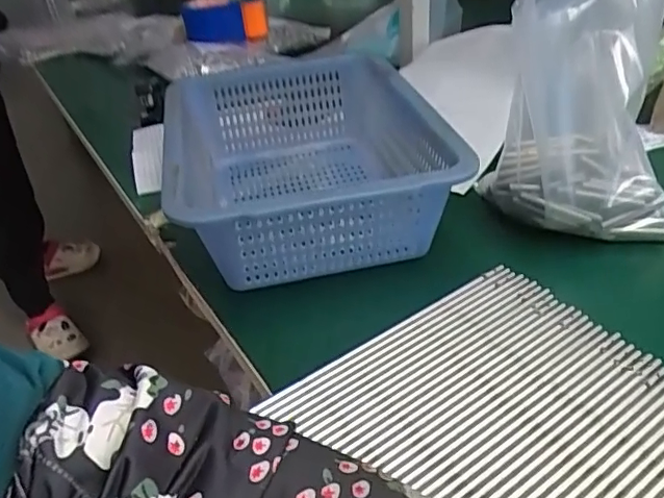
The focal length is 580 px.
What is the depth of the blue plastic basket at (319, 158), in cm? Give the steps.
Endpoints: (162, 167), (479, 167)
Physical span ~ 29.2 cm
Span in the image = 479 - 162 = 317 px
Distance = focal length * physical span / span in the image = 580 * 29.2 / 317 = 53.4 cm
